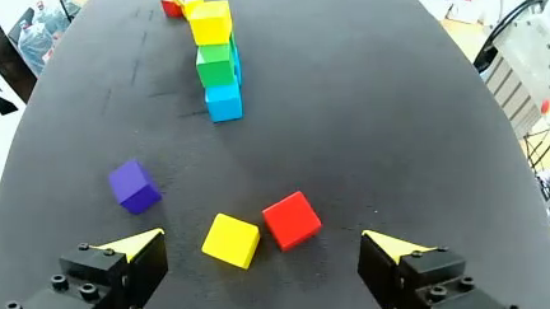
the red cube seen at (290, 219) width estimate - 0.033 m
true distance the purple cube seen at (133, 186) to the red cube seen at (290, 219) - 0.126 m
